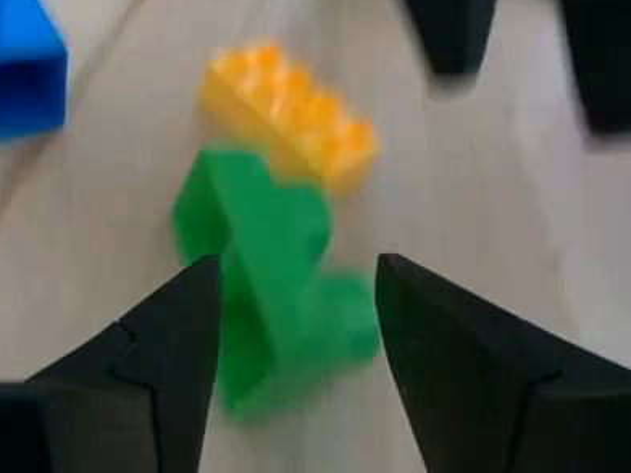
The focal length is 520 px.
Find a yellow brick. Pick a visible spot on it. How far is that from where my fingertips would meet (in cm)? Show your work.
Where the fingertips would meet: pixel (297, 274), depth ≈ 10.9 cm
Yellow brick: pixel (286, 112), depth ≈ 17.9 cm
Forward = object depth - fingertip depth = 17.9 - 10.9 = 7.0 cm
Right of the fingertips ≈ 0.3 cm
Down from the fingertips ≈ -4.3 cm
Straight-line distance = √(forward² + right² + down²) = √(7.0² + 0.3² + (-4.3)²) = 8.2 cm
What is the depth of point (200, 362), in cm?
8.2
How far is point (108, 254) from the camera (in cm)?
14.7
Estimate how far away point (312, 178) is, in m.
0.173
